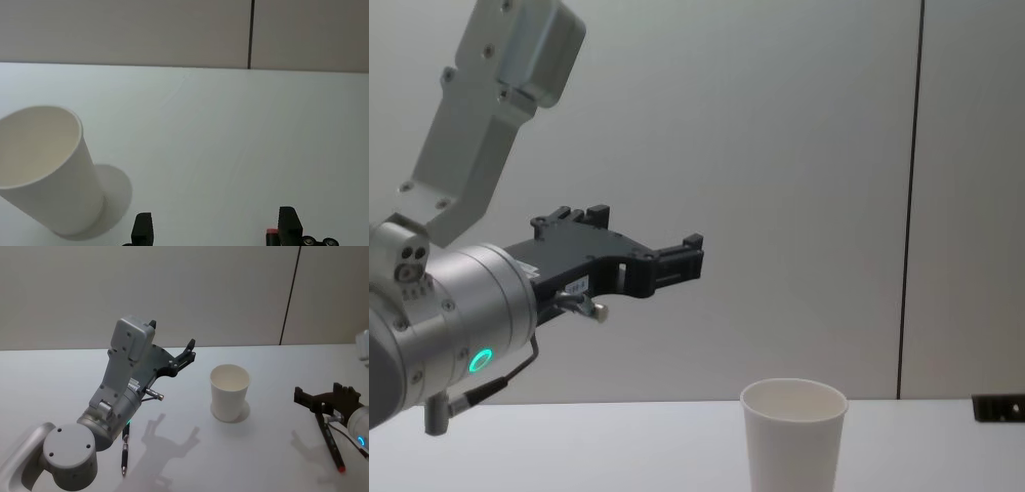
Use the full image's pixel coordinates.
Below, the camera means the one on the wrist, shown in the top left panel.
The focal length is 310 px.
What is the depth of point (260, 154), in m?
0.383
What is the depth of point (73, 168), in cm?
24.3
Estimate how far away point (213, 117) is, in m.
0.425
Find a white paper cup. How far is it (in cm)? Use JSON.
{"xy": [36, 168], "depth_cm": 29.8}
